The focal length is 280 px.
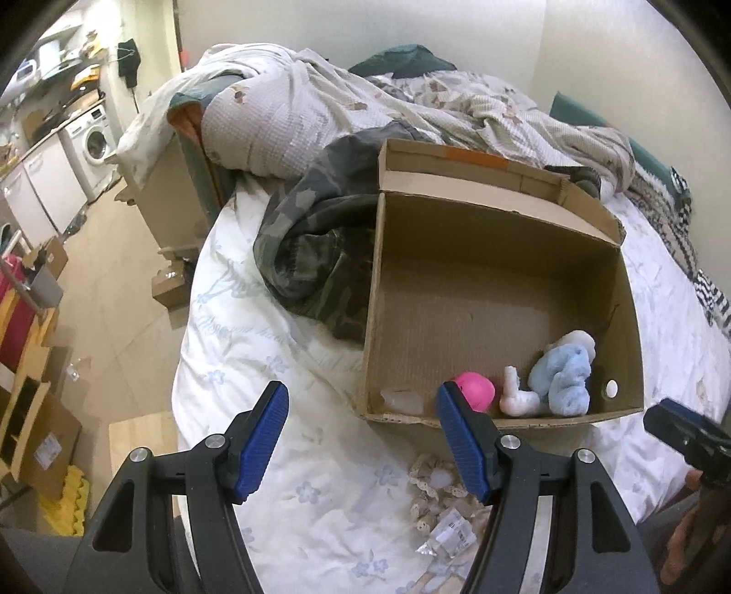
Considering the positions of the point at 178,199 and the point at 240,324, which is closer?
the point at 240,324

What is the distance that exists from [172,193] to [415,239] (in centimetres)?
72.9

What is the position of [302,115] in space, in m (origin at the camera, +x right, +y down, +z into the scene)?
(-0.102, -0.333, 0.388)

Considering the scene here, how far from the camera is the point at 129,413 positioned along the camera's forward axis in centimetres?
65.5

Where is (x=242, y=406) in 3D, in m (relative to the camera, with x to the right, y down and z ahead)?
(-0.117, 0.093, 0.246)

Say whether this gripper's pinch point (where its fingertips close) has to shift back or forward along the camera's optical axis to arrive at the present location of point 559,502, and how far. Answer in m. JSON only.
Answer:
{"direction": "back", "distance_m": 0.077}

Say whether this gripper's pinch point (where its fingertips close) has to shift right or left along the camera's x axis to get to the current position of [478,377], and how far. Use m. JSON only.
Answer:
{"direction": "right", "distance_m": 0.111}

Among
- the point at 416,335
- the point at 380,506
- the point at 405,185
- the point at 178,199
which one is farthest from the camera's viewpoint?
the point at 178,199

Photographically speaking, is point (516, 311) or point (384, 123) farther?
point (384, 123)

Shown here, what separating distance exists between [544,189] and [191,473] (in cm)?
50.3

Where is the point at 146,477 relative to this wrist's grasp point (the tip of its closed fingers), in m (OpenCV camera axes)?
(-0.061, 0.013, -0.079)

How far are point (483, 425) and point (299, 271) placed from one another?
0.832ft

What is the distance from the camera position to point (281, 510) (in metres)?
0.194

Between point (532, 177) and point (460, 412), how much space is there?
0.418m

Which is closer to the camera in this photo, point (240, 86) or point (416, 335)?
point (416, 335)

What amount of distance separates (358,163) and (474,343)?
29.5 centimetres

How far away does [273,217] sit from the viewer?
31.0 cm

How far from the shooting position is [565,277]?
0.297 meters

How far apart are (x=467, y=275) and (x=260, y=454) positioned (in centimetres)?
29.7

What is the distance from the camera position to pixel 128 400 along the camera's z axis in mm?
675

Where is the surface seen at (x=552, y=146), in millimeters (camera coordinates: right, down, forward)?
(601, -520, 625)

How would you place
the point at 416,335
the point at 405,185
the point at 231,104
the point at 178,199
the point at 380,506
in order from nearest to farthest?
the point at 380,506 → the point at 405,185 → the point at 416,335 → the point at 231,104 → the point at 178,199

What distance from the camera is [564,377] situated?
207 mm

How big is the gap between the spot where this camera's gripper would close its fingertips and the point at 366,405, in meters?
0.050

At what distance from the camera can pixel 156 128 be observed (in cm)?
42.6

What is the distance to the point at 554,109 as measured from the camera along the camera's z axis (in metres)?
0.957

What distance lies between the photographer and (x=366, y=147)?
369 mm
